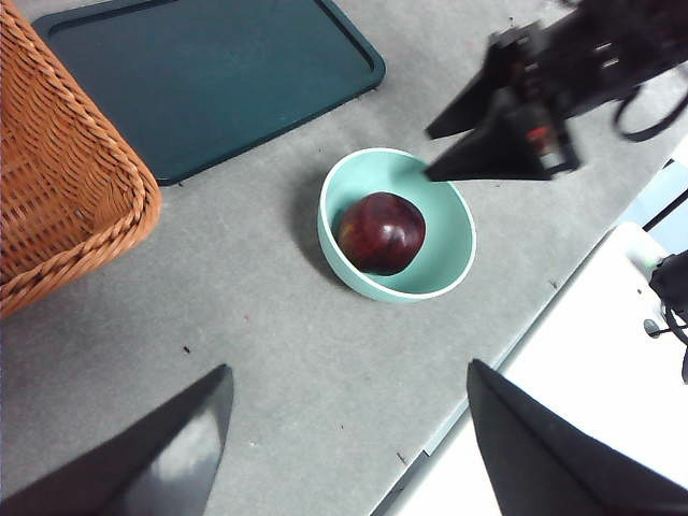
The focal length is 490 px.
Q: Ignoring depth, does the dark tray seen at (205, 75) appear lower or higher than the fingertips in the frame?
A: higher
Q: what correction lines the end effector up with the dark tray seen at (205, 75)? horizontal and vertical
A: left 12.0 centimeters, up 7.1 centimeters
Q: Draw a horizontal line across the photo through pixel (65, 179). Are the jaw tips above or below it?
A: below
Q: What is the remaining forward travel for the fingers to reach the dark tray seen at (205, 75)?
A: 31.9 centimeters
